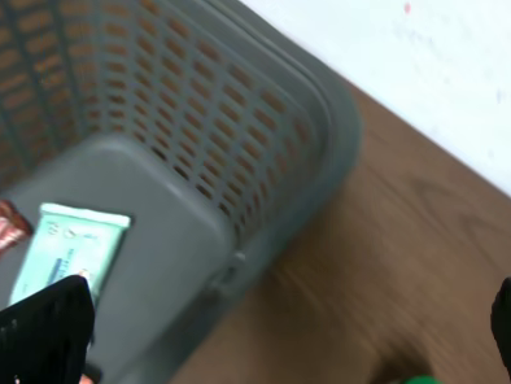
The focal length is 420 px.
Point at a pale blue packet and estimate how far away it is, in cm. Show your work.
Position in the image: (77, 235)
Endpoints: (30, 247), (106, 272)
Span in the image = √((106 − 30)² + (272 − 247)²) = 80 px
True span ≈ 7.7 cm
Distance = focal length × true span / span in the image = 420 × 7.7 / 80 = 40.4 cm
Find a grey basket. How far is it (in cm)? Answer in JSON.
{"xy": [57, 40], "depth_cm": 38.1}
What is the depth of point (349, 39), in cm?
66.4
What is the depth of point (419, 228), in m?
0.595
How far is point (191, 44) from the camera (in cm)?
35.5
